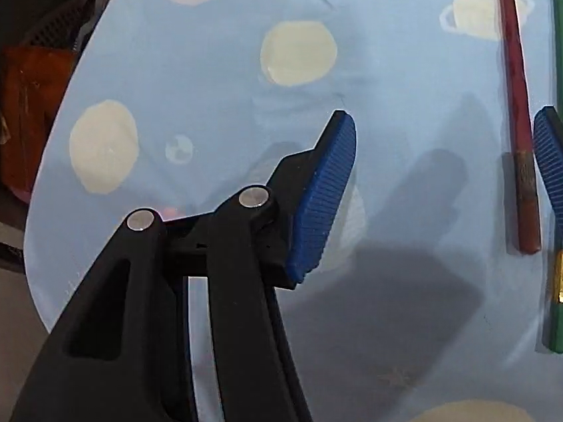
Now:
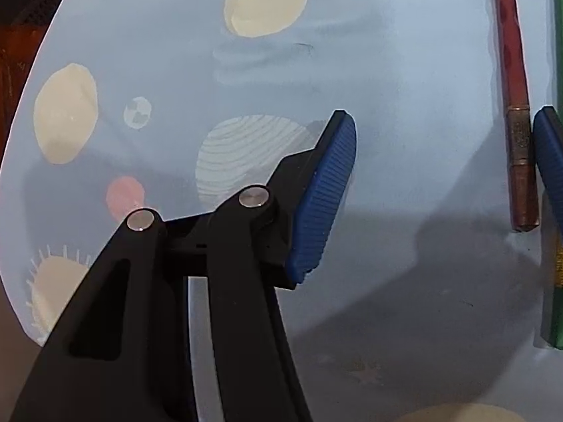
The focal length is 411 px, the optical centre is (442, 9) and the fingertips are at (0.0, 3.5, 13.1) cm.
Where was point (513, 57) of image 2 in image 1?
[520, 108]
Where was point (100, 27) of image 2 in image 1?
[135, 67]
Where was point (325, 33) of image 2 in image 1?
[355, 84]
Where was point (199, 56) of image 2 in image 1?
[237, 100]
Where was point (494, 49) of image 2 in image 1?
[503, 101]
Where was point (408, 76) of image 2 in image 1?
[428, 124]
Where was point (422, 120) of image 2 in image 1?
[439, 162]
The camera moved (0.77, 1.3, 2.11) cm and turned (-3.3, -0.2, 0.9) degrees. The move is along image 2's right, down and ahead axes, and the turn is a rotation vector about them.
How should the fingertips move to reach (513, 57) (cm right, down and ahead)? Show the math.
Match in image 1: (520, 108)
Lens distortion: too large to triangulate
Estimated depth: about 14.1 cm
Right of the camera = (x - centre x) * depth / focal length = (513 - 442) * 14.1 / 411 = 2.4 cm
Down from the camera = (y - centre y) * depth / focal length = (57 - 9) * 14.1 / 411 = 1.6 cm
Offset = (right, down, depth) - fingertips = (2.4, 1.6, 14.1) - (0.0, 3.5, 13.1) = (2.4, -1.9, 1.0) cm
Is that point where the fingertips would close? maybe
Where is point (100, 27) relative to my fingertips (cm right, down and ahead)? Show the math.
Match in image 1: (135, 67)
Lens distortion: too large to triangulate
Estimated depth: about 13.9 cm
Right of the camera: about -15.6 cm
Down from the camera: about 0.8 cm
Offset = (right, down, depth) - fingertips = (-15.6, 0.8, 13.9) - (0.0, 3.5, 13.1) = (-15.6, -2.7, 0.8) cm
Is that point where the fingertips would close? no
